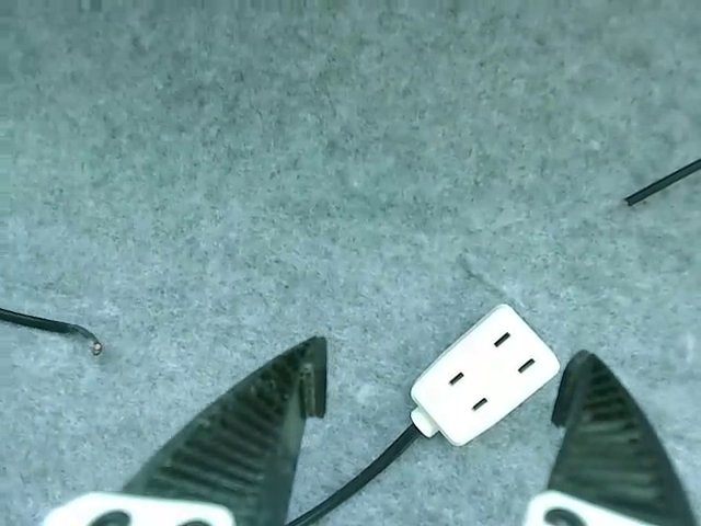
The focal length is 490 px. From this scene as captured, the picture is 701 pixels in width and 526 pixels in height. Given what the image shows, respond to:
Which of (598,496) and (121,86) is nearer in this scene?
(598,496)

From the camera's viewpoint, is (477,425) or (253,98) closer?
(477,425)

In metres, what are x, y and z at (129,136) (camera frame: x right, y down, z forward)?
(-0.109, -0.059, 0.230)

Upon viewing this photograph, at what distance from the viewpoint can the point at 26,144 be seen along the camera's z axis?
0.244 metres

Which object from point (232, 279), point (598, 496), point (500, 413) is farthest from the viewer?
point (232, 279)

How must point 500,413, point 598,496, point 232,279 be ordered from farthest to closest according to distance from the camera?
point 232,279, point 500,413, point 598,496

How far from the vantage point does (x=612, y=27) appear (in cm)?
18.4

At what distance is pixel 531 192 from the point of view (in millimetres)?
189

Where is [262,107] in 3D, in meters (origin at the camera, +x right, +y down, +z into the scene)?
(-0.044, -0.068, 0.215)

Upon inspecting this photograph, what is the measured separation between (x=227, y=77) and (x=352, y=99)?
5.9cm

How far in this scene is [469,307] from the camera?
0.632 ft

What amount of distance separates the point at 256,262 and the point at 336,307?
0.041 metres

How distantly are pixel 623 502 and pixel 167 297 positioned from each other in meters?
0.195

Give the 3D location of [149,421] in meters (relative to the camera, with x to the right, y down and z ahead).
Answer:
(-0.097, 0.071, 0.224)

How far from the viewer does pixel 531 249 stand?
188 mm

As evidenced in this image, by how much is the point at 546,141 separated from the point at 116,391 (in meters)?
0.214

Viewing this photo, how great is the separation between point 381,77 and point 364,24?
0.024 meters

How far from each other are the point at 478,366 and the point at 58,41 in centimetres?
24.8

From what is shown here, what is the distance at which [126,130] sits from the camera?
9.07 inches

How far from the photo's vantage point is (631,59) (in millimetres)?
182

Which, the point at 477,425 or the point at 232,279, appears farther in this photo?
the point at 232,279

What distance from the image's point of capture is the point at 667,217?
178 mm

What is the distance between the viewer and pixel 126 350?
228 millimetres
